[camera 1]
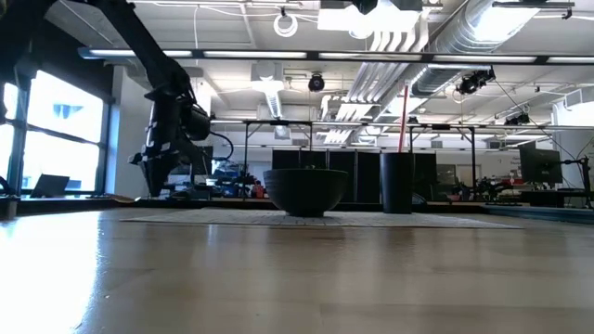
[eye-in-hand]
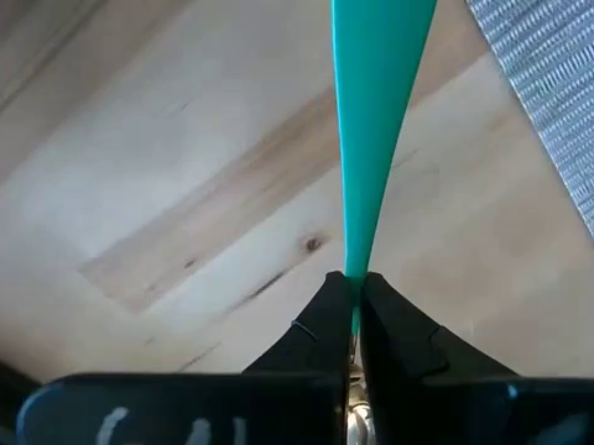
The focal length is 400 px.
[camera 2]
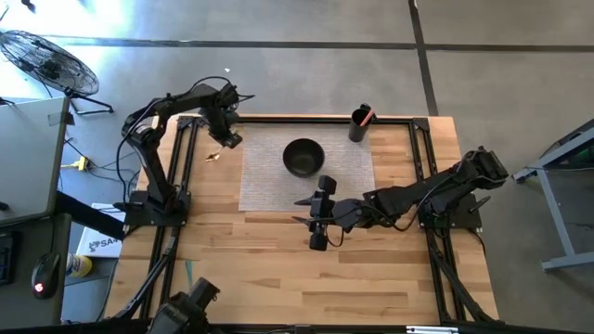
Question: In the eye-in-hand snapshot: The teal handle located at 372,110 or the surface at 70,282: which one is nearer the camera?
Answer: The teal handle located at 372,110.

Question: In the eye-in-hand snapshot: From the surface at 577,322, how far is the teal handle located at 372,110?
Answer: About 14.6 centimetres.

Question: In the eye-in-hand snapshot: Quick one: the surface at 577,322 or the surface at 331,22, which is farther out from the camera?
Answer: The surface at 577,322.

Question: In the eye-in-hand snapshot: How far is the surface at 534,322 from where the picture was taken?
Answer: About 16.0 centimetres.

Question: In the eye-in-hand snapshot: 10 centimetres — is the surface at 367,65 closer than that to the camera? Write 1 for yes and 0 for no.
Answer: 1

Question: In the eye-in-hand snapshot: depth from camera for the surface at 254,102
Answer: About 11.9 centimetres.

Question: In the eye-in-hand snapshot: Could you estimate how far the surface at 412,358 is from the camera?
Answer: About 6.3 centimetres.

